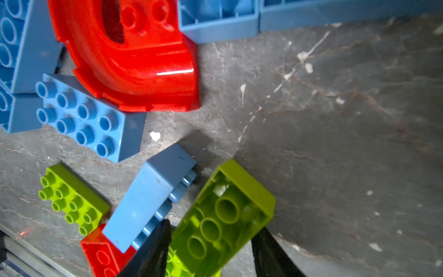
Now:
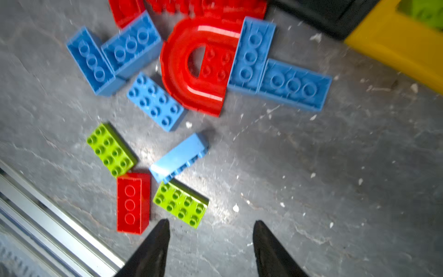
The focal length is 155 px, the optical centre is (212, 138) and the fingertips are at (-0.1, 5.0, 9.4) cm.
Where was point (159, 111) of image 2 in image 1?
[92, 132]
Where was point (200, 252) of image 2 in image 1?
out of view
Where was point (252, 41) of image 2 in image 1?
out of view
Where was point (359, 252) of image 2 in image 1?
out of view
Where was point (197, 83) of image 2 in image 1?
[131, 56]
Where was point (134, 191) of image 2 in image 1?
[107, 258]
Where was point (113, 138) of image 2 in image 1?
[67, 184]
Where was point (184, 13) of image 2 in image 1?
out of view
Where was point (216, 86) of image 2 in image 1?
[167, 46]
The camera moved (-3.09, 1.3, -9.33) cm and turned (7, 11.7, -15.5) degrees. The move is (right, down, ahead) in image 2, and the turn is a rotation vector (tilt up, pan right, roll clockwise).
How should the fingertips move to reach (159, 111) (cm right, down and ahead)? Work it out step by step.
Same point in image 1: (92, 132)
Lens distortion: small
Without the rotation = (92, 132) rotated by (-7, -11.7, 15.5) degrees = (38, 108)
Shift in x = 38 − 159 = -121 px
Pixels from centre = 38 − 212 = -174 px
Depth = (focal length × move right − pixels from centre × move ahead) ÷ shift = (155 × (-3.09) − (-174) × (-9.33)) ÷ (-121) = (-478.95 − 1623.42) ÷ (-121) = -2102.37 ÷ (-121) = 17.4 cm
Right of the camera = (x − centre x) × depth ÷ focal length = (159 − 212) × 17.4 ÷ 155 = -5.9 cm
Down from the camera = (y − centre y) × depth ÷ focal length = (111 − 138) × 17.4 ÷ 155 = -3.0 cm
Offset = (right, down, depth) − fingertips = (-5.9, -3.0, 17.4) − (-0.1, 5.0, 9.4) = (-5.8, -8.0, 8.0) cm
Is that point where the fingertips would close? no
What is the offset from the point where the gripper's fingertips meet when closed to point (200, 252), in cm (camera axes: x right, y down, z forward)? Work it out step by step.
Same point in image 1: out of view, so can't triangulate
Depth by eye ≈ 20.1 cm
Right of the camera ≈ -1.5 cm
Down from the camera ≈ 13.8 cm
Offset = (right, down, depth) − fingertips = (-1.5, 13.8, 20.1) − (-0.1, 5.0, 9.4) = (-1.4, 8.8, 10.7) cm
Is that point where the fingertips would close? no
